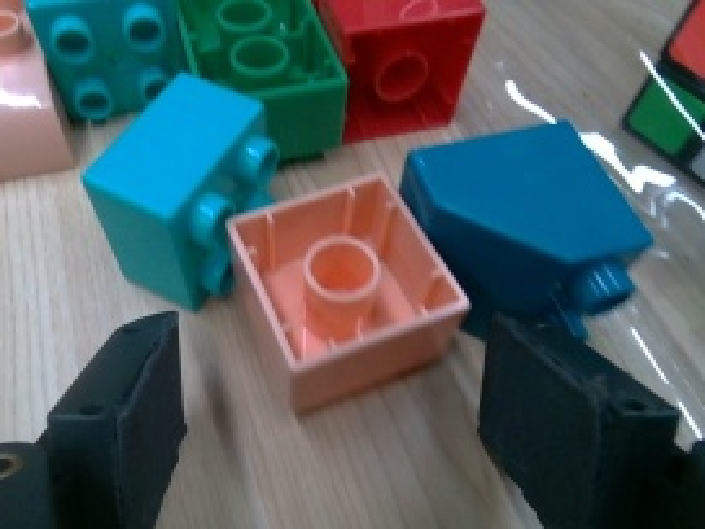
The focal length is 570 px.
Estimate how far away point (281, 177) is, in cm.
13.7
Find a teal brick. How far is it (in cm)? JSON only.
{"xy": [172, 188], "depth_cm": 9.5}
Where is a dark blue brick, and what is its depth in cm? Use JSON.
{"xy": [519, 221], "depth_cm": 9.2}
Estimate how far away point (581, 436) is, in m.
0.065
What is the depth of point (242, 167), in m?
0.103
